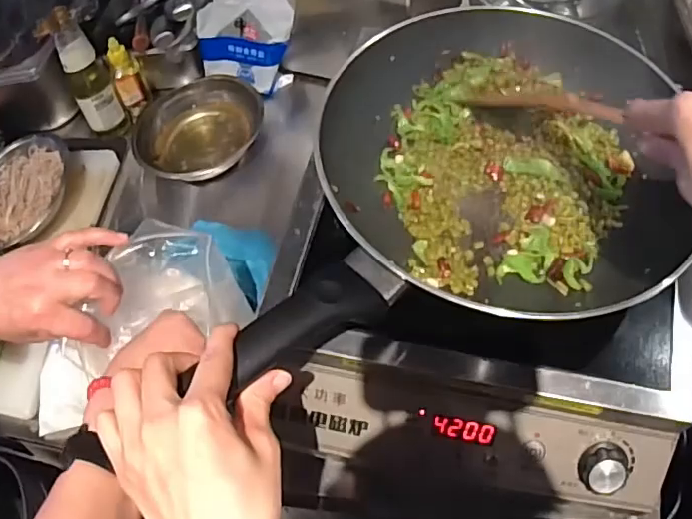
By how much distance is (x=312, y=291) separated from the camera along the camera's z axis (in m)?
0.364

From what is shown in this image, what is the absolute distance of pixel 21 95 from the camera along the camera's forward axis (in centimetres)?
74.5

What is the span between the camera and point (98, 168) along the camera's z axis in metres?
0.712

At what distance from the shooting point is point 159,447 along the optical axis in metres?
0.270

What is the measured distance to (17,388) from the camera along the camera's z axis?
1.879ft

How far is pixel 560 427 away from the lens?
0.438 metres

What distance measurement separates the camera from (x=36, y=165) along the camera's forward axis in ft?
2.175
